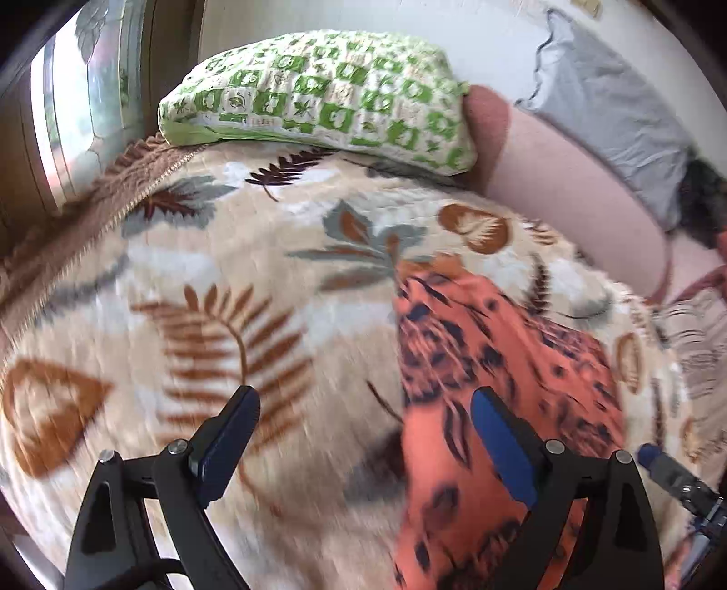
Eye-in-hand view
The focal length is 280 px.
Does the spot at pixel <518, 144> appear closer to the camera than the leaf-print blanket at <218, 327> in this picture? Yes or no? No
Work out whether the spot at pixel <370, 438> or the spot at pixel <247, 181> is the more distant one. The spot at pixel <247, 181>
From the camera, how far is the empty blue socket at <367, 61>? Not in frame
